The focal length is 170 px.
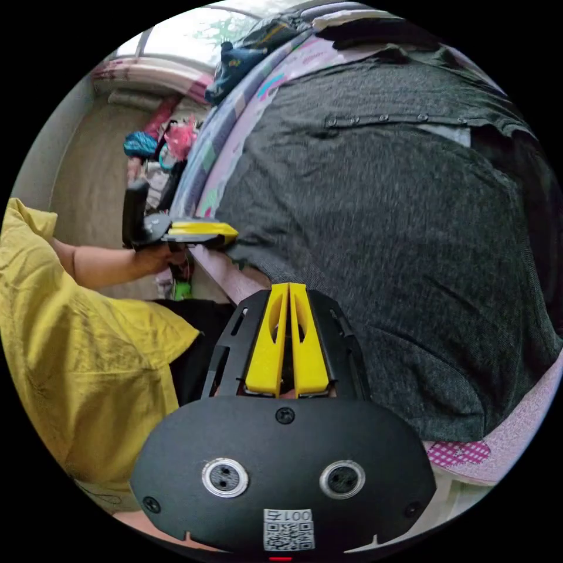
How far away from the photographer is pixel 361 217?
0.13 m

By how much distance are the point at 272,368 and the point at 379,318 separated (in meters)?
0.10

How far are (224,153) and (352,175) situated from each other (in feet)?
1.65

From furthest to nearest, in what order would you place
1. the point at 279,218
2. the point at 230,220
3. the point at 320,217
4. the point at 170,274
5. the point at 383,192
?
1. the point at 170,274
2. the point at 230,220
3. the point at 279,218
4. the point at 320,217
5. the point at 383,192

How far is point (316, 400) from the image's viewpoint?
0.05 meters

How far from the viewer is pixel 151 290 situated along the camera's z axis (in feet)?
7.65

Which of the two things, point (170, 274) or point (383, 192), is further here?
point (170, 274)

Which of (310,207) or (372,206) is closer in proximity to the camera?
(372,206)

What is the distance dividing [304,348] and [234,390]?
0.118ft

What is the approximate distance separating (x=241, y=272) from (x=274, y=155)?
20.9 centimetres

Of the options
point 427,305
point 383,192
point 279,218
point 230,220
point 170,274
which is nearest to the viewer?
point 427,305

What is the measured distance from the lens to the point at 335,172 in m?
0.15

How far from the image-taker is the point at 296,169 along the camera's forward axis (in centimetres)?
18.9

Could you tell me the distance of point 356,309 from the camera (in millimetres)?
127

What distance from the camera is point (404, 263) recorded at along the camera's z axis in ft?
0.34

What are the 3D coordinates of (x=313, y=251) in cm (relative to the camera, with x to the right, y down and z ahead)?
(2.9, -3.4, 15.7)

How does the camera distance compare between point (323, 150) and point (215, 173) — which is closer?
point (323, 150)

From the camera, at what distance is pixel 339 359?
2.61 inches

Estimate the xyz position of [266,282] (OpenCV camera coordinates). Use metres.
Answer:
(-0.023, -0.006, 0.223)

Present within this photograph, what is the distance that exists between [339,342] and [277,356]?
0.099ft

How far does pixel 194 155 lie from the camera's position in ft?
1.94

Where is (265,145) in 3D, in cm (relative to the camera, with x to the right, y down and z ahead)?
(-3.5, -27.0, 24.9)

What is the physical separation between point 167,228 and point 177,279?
2.67m
